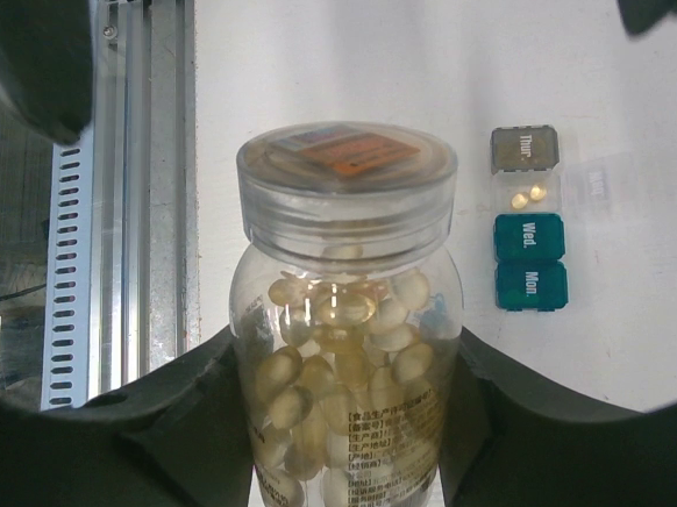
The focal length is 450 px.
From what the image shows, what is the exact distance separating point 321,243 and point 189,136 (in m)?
0.32

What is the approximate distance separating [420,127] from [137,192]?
0.22 metres

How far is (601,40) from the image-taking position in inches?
11.94

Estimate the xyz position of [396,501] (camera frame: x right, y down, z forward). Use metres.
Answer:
(0.013, 0.057, 0.102)

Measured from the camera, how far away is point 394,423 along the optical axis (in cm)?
8.8

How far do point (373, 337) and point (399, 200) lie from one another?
0.03 m

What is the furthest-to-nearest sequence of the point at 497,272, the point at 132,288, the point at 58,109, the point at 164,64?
the point at 164,64
the point at 132,288
the point at 497,272
the point at 58,109

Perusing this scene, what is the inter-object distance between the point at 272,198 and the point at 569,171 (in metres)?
0.28

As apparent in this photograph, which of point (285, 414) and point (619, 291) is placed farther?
point (619, 291)

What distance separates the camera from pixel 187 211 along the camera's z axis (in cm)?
34.1

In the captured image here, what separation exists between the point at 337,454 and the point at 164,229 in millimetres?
290

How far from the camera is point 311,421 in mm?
87

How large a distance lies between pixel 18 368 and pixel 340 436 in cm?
37.6

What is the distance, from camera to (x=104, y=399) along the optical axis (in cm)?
7.7

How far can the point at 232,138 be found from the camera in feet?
1.12

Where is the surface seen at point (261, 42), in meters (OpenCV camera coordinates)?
(-0.060, -0.163, 0.354)

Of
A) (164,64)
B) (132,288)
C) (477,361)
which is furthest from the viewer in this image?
(164,64)

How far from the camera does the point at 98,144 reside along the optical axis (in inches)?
14.54

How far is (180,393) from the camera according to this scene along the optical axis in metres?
0.08

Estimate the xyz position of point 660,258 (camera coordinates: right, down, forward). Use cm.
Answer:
(19.8, 0.3, 27.0)

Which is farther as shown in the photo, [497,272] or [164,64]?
[164,64]

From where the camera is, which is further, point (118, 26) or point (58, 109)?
point (118, 26)

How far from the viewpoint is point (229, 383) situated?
0.326 ft
